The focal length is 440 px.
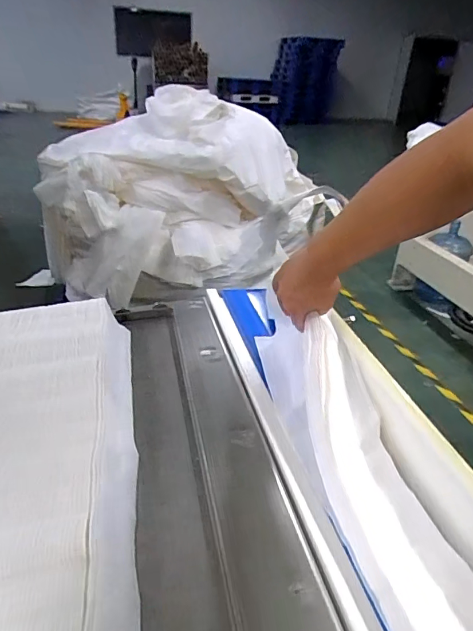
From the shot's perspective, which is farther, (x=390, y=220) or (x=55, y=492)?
(x=390, y=220)

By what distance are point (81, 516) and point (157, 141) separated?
133.3cm

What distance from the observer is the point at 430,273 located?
6.847ft

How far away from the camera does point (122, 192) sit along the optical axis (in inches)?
58.89

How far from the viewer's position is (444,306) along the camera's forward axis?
2506 mm

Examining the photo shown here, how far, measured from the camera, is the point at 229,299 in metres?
0.92

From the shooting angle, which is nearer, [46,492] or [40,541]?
[40,541]

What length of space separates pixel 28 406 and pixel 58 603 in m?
0.24

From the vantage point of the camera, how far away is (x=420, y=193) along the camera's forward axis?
445 millimetres

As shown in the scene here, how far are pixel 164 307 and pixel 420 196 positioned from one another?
503mm

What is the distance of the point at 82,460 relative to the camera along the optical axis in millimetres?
448

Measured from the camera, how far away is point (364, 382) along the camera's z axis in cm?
59.4

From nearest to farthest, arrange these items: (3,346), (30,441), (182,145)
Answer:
(30,441), (3,346), (182,145)

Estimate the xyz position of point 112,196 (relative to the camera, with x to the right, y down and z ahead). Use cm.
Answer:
(-41.3, -39.8, 147.9)

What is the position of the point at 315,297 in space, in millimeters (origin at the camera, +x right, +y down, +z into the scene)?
(107, -24, 598)

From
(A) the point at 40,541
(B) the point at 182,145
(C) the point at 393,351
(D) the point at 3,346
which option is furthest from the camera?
(C) the point at 393,351

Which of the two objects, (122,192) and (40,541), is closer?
(40,541)

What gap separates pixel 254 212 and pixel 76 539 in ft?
4.23

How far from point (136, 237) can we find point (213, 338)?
0.83 m

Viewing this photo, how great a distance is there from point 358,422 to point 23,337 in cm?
47.7

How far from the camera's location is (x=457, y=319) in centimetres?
240.7

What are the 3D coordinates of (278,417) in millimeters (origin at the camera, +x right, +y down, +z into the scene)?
(57, 141, 612)

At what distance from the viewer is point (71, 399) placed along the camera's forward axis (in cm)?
52.9
